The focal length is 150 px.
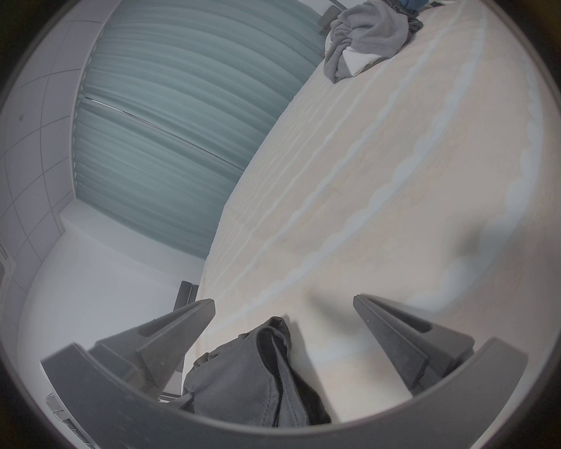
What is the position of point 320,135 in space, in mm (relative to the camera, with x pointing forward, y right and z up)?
(234, 68, 152)

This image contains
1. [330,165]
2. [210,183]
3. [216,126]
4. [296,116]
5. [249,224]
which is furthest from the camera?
[210,183]

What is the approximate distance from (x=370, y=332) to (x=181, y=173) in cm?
181.8

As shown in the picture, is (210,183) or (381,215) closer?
(381,215)

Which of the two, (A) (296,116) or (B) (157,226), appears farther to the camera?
(B) (157,226)

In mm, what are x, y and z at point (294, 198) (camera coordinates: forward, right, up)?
(219, 21, 38)

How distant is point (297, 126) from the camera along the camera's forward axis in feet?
1.253

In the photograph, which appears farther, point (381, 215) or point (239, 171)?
point (239, 171)

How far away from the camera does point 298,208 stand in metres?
0.198

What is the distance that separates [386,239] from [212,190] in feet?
5.631

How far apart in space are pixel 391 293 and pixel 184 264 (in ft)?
8.248

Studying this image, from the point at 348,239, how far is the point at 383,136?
0.346ft

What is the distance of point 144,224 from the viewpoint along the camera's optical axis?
1.706m

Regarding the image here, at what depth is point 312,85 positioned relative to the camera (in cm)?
52.0

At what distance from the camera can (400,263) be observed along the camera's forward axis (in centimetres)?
7.2

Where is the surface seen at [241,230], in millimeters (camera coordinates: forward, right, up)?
(404, -106, -16)

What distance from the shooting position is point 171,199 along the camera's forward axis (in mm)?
1549

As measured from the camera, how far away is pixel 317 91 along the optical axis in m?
0.390

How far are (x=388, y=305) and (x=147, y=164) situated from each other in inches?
80.32

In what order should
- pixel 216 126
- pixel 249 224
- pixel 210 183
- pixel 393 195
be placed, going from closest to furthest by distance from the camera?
pixel 393 195 < pixel 249 224 < pixel 216 126 < pixel 210 183

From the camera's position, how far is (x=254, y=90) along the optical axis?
1.001 meters

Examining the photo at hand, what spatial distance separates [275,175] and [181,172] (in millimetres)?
1524

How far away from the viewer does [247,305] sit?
0.210 meters
